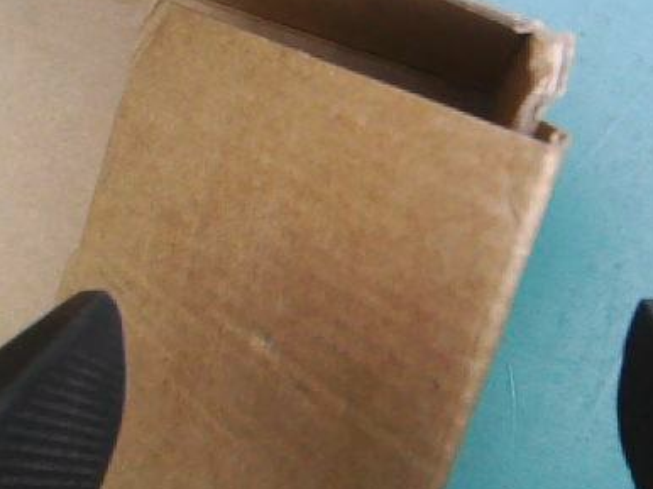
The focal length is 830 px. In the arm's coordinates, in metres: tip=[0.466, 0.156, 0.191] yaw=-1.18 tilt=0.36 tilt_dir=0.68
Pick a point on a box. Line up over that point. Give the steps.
Box: pixel (104, 76)
Going straight down, the gripper lands at: (407, 247)
Error right in the picture ≈ -0.085 m
Error up in the picture ≈ 0.045 m
Picture right, in the arm's axes = (cos(yaw), sin(yaw)) = (cos(-1.18), sin(-1.18)) = (0.381, -0.925)
Picture up, in the arm's axes = (-sin(yaw), cos(yaw)) = (0.925, 0.381)
Move = error right · picture right + error up · picture up = -0.085 · (0.381, -0.925) + 0.045 · (0.925, 0.381) = (0.009, 0.096) m
New position = tip + move = (0.466, 0.156) + (0.009, 0.096) = (0.475, 0.252) m
Length of the move = √(0.009² + 0.096²) = 0.096 m
Lined up to begin with (within 0.02 m)? 0.096 ≥ 0.02, so no
